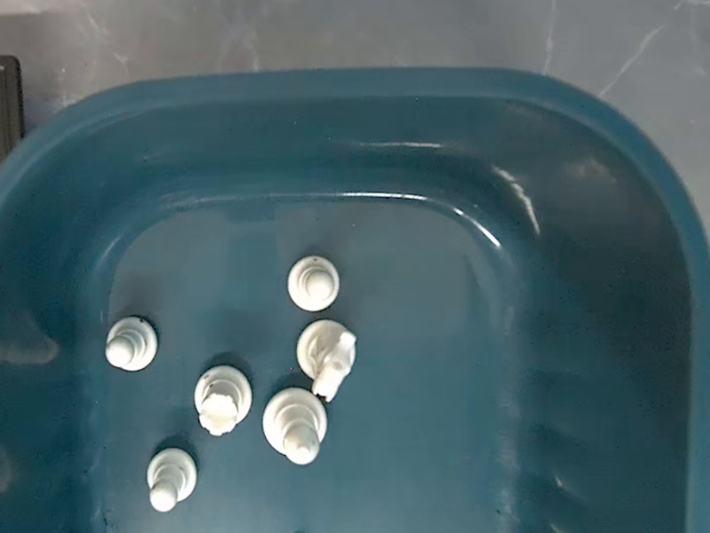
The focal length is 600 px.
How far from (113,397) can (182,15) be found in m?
0.12

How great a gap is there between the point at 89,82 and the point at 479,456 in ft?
0.55

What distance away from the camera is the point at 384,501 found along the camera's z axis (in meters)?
0.20

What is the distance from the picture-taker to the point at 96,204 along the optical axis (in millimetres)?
159

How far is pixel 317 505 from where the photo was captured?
192 millimetres

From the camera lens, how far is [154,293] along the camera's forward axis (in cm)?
18.1

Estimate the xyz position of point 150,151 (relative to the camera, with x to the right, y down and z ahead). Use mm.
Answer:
(-53, -27, 147)

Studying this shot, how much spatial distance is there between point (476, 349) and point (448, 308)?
1.5 centimetres

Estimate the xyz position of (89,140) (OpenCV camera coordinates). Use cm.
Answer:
(-5.9, -2.6, 12.5)

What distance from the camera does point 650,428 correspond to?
0.498 feet

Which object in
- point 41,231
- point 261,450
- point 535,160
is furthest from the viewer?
point 261,450

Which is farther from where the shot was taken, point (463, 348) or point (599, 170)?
point (463, 348)

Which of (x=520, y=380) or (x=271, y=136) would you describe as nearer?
(x=271, y=136)

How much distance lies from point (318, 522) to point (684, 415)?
0.11m

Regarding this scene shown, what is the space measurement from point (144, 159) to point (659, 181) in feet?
0.38

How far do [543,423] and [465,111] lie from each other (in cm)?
9.7

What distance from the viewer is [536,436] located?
0.20 meters

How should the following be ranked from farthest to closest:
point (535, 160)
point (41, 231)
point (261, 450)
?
point (261, 450) > point (535, 160) > point (41, 231)

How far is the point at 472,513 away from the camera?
0.20 m

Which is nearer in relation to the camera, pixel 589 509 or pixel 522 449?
pixel 589 509

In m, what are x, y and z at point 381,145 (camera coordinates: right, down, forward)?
(0.005, -0.029, 0.162)

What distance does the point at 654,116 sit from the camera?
8.37 inches

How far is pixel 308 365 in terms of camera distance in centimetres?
18.6
